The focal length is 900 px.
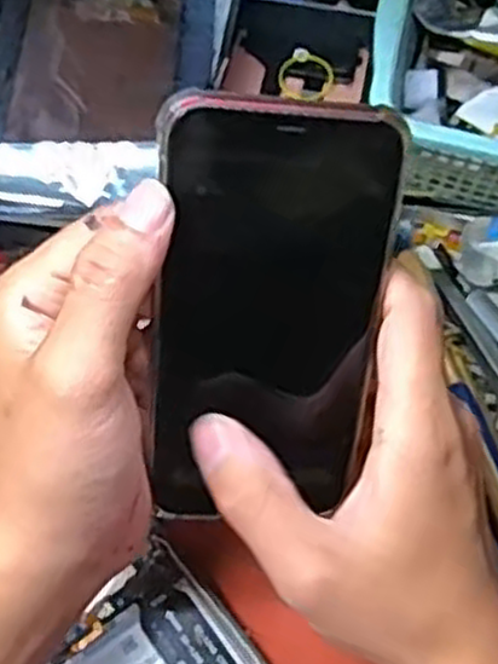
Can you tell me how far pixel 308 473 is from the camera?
0.338 metres

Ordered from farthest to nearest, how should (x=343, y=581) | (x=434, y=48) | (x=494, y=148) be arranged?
(x=434, y=48) → (x=494, y=148) → (x=343, y=581)

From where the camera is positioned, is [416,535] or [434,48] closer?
[416,535]

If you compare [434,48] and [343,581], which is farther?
[434,48]

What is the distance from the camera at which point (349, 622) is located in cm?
28.3

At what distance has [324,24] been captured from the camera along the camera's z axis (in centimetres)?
49.1

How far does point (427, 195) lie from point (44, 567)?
0.983 feet

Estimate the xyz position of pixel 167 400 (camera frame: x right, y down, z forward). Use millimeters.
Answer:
(-28, 24, 310)

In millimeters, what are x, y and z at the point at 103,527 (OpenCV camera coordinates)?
(-46, 62, 283)

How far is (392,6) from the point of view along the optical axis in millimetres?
472

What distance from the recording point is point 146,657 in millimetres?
364

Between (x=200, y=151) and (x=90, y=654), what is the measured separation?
0.213 m

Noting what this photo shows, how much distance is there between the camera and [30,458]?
0.877 feet

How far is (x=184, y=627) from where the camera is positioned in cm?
37.0

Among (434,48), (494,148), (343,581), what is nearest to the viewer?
(343,581)

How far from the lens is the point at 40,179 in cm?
37.1

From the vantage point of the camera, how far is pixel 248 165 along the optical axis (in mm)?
280

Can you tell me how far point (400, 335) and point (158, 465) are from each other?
0.097 metres

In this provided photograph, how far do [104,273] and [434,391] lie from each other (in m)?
0.112

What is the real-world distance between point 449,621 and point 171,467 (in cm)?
11.0

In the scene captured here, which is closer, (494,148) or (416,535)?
(416,535)

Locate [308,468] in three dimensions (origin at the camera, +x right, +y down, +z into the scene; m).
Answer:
(0.023, 0.052, 0.339)

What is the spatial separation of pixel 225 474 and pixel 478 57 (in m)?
0.304
